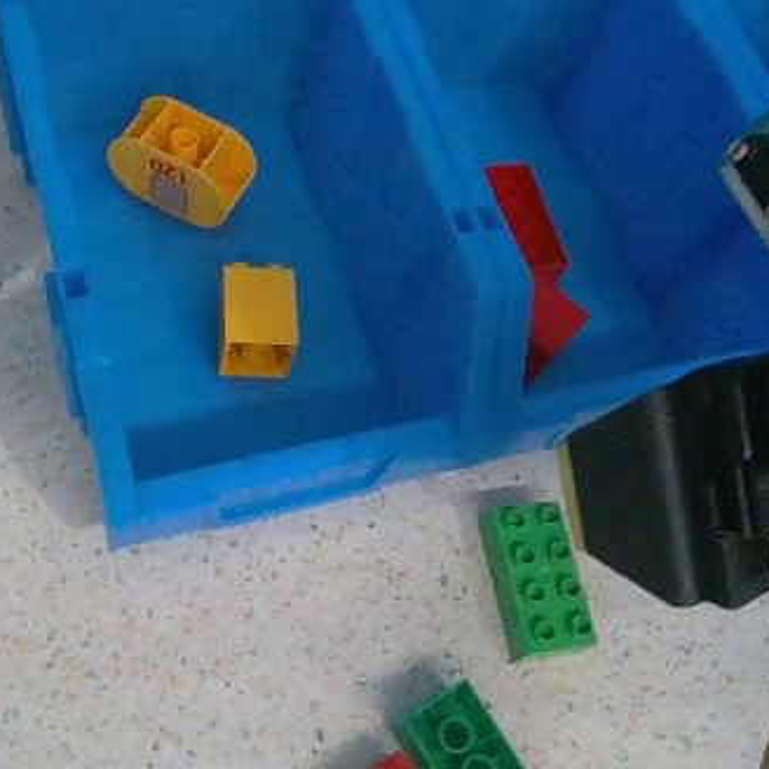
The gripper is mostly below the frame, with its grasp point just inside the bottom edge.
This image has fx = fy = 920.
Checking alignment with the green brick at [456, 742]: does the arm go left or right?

right

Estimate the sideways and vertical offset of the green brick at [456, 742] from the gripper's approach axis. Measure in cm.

5.9 right, 19.6 down

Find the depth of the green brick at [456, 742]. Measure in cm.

35.4

